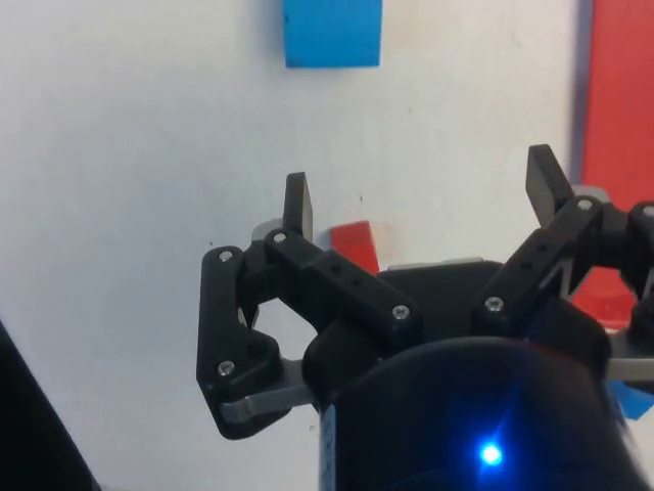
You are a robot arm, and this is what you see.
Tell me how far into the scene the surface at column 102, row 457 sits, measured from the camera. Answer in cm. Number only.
60.7
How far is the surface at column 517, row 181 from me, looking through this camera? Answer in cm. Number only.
43.3
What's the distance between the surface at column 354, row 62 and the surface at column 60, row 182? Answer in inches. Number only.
8.6
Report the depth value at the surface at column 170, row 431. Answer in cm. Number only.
58.7
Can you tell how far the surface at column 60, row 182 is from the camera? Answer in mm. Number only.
422
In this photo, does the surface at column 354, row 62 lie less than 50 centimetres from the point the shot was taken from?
Yes
